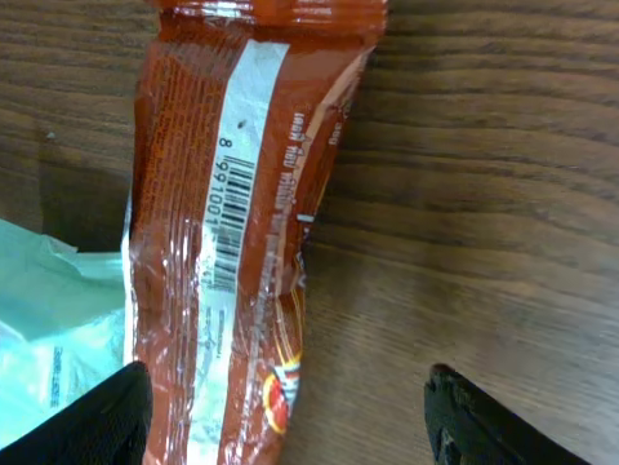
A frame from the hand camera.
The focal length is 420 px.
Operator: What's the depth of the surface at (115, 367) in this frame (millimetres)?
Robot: approx. 111mm
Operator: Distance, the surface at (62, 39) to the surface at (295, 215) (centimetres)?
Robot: approx. 10.1cm
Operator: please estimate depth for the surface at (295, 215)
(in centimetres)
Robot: approx. 8.4cm
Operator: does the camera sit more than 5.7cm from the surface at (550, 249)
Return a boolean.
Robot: true
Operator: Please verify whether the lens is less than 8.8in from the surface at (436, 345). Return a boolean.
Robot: true
